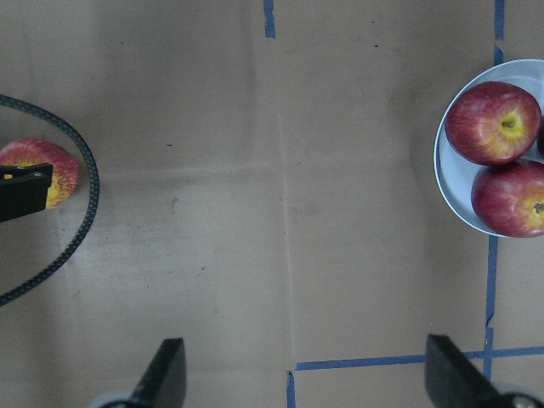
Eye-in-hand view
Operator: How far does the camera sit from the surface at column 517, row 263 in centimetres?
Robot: 44.6 cm
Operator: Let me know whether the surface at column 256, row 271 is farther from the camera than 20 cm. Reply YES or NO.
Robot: YES
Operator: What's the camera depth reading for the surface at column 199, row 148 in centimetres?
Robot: 41.9 cm
